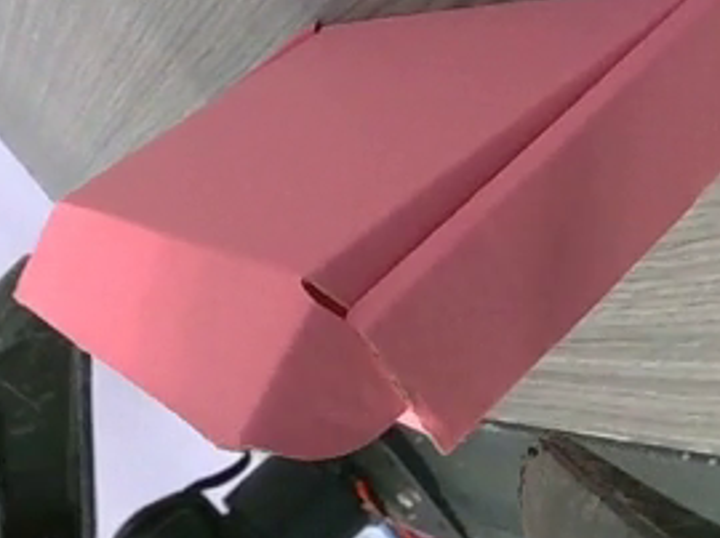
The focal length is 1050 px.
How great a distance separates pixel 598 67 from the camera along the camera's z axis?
0.16 m

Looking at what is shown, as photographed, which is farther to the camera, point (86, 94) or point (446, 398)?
point (86, 94)

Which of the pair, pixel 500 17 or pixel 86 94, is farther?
pixel 86 94

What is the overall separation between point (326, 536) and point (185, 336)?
14.60 inches

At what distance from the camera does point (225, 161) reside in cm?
20.0

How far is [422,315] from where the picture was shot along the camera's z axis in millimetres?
140

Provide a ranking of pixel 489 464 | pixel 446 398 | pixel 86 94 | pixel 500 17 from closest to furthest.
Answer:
pixel 446 398 → pixel 500 17 → pixel 489 464 → pixel 86 94

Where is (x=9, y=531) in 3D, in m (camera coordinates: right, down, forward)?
(-0.089, 0.067, 0.255)

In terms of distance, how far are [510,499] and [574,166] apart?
276 millimetres

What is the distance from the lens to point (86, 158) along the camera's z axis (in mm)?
557

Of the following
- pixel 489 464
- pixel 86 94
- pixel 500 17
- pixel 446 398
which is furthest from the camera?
pixel 86 94

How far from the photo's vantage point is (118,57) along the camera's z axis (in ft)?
1.31

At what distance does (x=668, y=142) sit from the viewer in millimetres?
157

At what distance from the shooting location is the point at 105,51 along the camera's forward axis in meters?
0.41

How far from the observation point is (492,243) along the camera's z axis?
0.471 feet

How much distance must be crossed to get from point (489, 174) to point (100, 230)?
89 mm

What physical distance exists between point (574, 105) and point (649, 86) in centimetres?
1.1

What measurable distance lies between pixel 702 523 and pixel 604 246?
0.181ft

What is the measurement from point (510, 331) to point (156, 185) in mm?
89

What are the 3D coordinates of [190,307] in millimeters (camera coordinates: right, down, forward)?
(-27, 6, 166)

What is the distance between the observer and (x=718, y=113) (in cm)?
16.1

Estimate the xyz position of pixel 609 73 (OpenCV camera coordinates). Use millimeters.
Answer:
(35, -28, 154)

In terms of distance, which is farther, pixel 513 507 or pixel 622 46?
pixel 513 507
